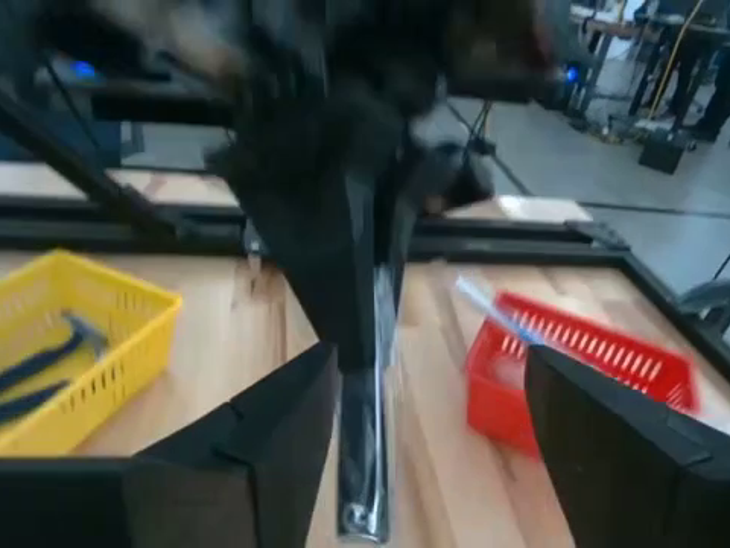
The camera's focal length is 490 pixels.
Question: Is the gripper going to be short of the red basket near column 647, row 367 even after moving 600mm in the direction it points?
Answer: nope

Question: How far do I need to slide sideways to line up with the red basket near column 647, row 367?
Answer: 184mm right.

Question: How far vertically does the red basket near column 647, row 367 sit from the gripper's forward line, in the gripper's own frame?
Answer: A correction of 143mm down.

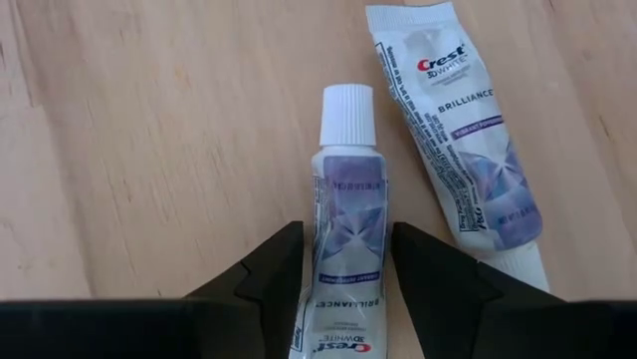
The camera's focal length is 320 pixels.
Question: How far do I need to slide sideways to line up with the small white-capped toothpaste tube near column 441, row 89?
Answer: 25mm right.

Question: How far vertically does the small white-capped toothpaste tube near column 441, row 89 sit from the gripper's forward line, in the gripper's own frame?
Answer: A correction of 49mm up.

